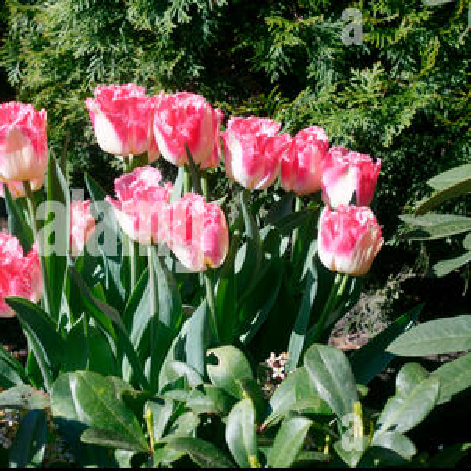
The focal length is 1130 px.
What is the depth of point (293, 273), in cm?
113.0
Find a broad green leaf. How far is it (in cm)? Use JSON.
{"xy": [301, 322], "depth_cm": 103.2}
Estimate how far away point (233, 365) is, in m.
0.94
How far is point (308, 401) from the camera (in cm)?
89.9
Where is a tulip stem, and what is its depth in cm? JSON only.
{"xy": [36, 234], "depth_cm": 101.8}
